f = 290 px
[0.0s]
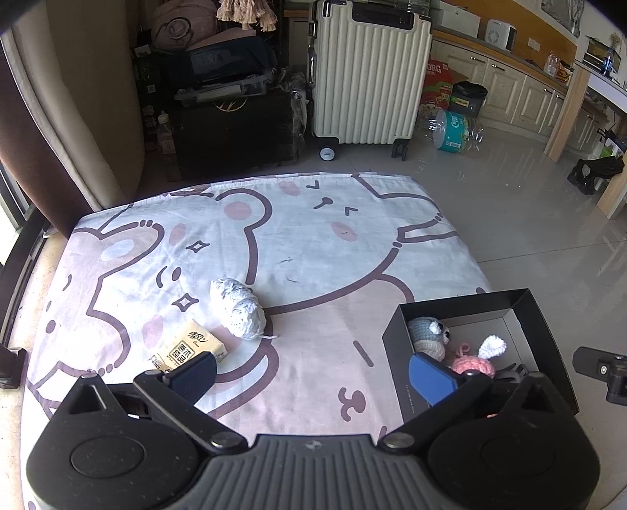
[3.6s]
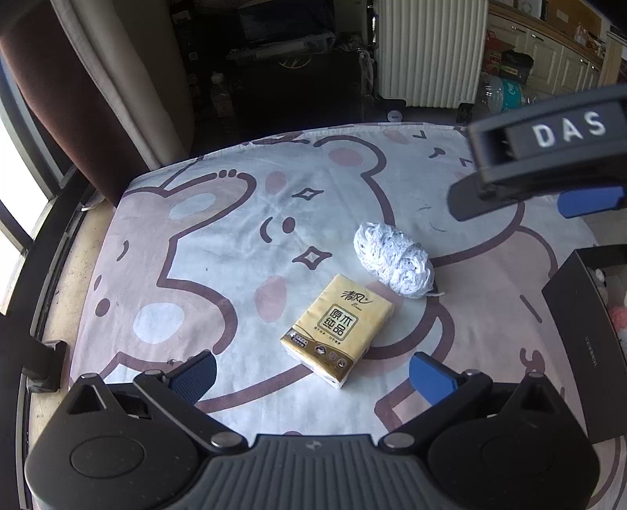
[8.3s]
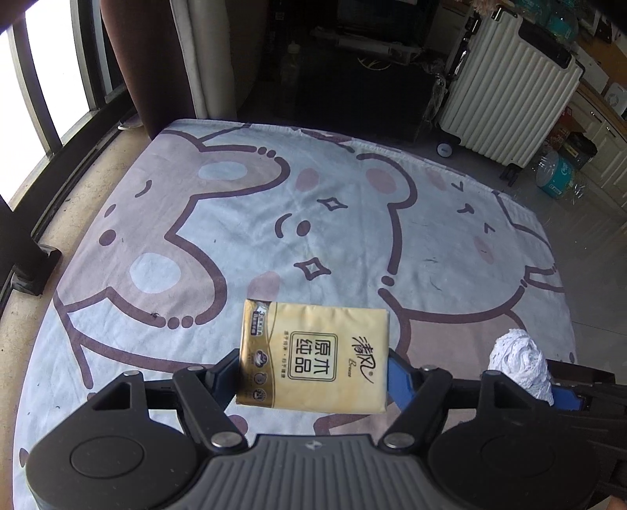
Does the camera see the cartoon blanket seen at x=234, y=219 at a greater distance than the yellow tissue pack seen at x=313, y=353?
Yep
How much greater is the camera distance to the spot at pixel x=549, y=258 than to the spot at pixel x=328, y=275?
~3.7 in
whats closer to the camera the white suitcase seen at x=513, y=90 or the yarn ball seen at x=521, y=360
The yarn ball
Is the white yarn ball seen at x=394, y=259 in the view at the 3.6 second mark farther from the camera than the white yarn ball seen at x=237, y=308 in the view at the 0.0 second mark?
Nope
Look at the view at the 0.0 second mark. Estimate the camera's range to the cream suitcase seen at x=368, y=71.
~26.8 in
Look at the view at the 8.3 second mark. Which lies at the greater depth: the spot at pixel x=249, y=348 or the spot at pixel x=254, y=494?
The spot at pixel x=249, y=348
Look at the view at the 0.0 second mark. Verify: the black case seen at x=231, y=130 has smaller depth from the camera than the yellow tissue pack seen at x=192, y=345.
Nope
